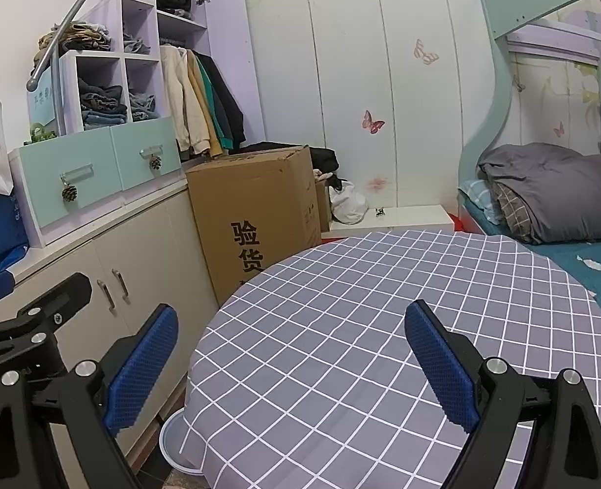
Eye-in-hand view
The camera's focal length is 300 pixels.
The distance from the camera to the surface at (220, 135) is 126.2 cm.
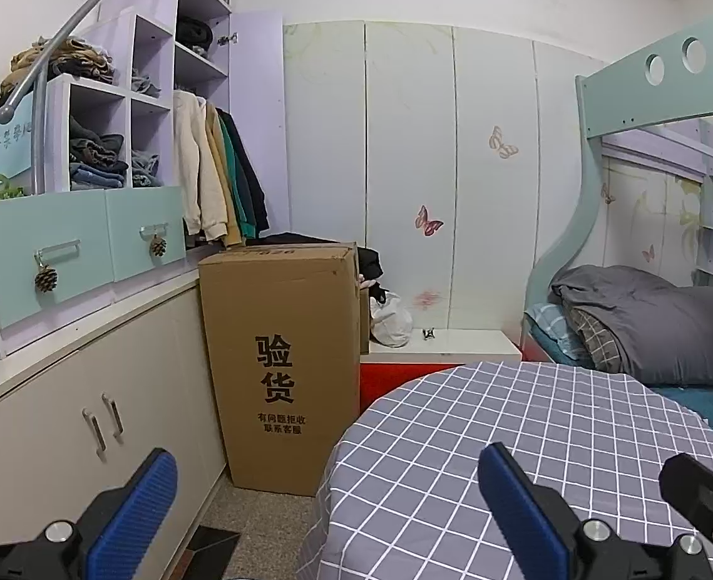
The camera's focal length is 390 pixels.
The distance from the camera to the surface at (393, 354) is 147.6 cm.
